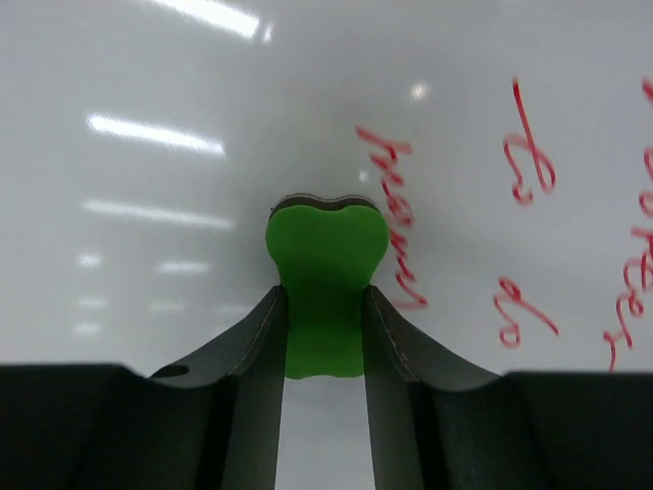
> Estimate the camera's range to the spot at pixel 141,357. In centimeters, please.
16.8 cm.
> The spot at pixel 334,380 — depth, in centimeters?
17.8 cm.
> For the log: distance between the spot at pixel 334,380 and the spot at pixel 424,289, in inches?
2.3 in.
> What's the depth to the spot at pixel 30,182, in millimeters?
138 mm.
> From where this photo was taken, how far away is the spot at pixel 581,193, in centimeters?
15.0 cm.
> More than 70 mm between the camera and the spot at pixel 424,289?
Yes.
